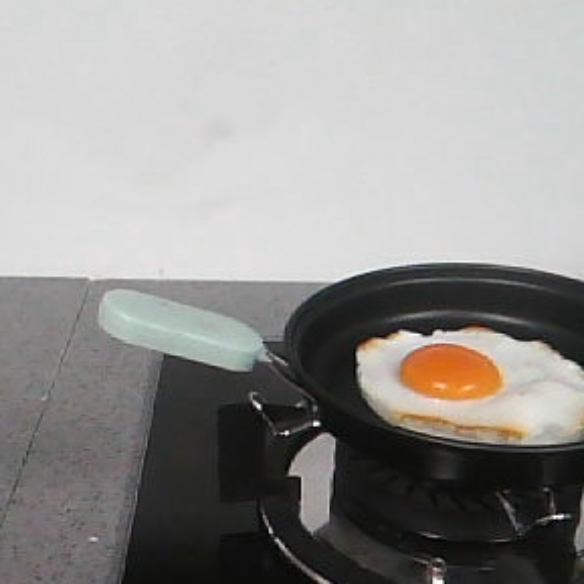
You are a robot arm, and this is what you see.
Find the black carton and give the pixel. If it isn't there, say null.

null

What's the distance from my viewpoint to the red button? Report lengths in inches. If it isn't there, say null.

null

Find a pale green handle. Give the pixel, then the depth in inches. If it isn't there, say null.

(180, 328), 14.7 inches

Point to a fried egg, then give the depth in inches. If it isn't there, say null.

(477, 384), 16.2 inches

